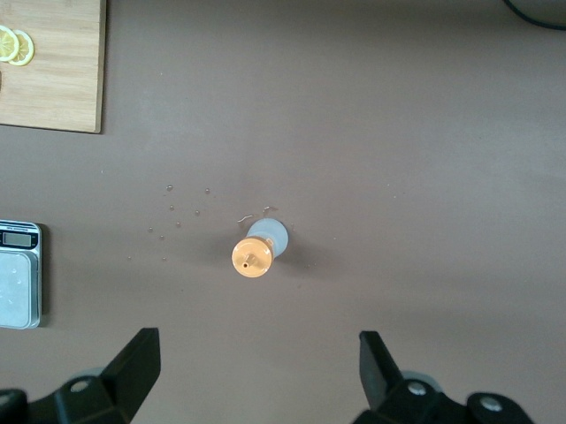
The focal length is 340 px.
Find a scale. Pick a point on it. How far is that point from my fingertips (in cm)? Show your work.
Where the fingertips would meet: at (262, 337), depth ~ 16.4 cm
Scale: at (20, 238), depth ~ 62.9 cm
Ahead = object depth - fingertip depth = 62.9 - 16.4 = 46.5 cm
Right of the fingertips ~ -48.0 cm
Down from the fingertips ~ -1.4 cm
Straight-line distance = sqrt(ahead**2 + right**2 + down**2) = sqrt(46.5**2 + (-48.0)**2 + (-1.4)**2) = 66.8 cm
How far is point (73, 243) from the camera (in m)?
0.64
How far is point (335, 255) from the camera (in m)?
0.60
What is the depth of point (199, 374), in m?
0.65
